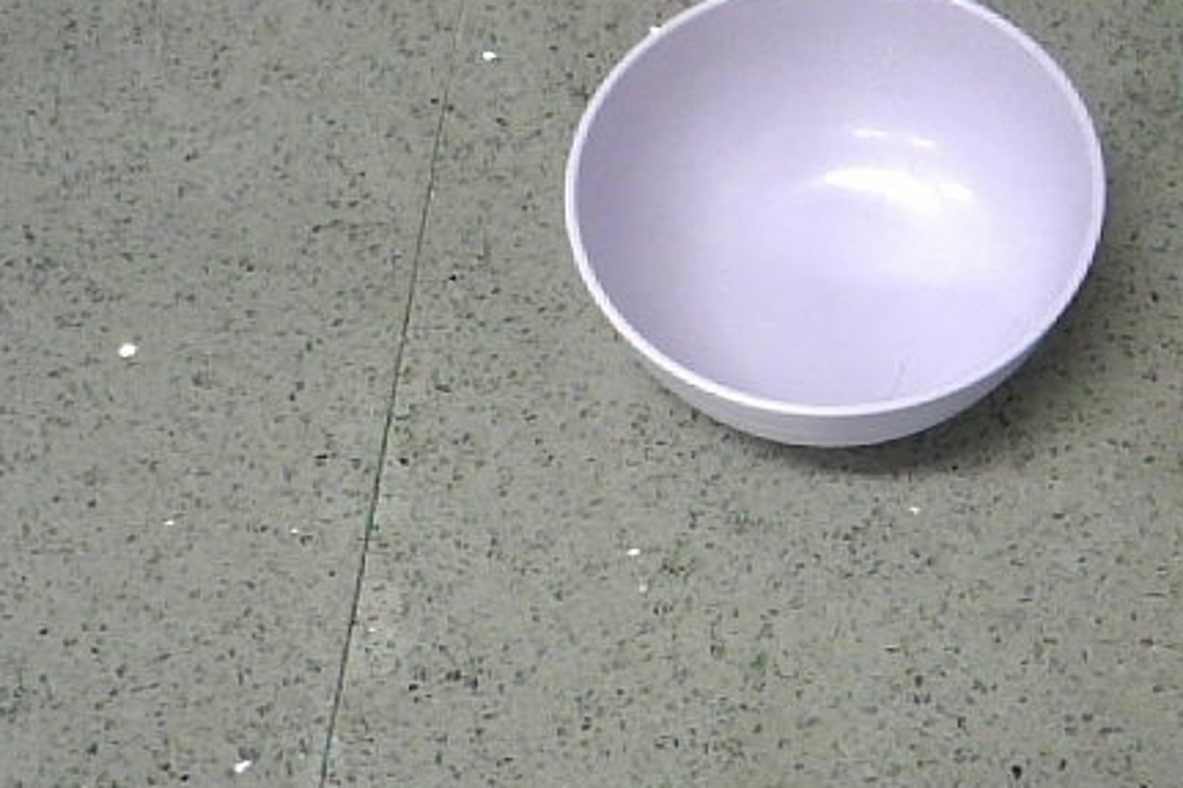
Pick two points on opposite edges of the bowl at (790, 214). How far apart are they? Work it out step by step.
Real size ≈ 13.1 cm
Opposite edges: (566, 214), (1102, 214)
Size in pixels = 1102 - 566 = 536 px
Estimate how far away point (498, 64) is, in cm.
43.3
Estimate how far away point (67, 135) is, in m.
0.43
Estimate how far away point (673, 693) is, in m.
0.35
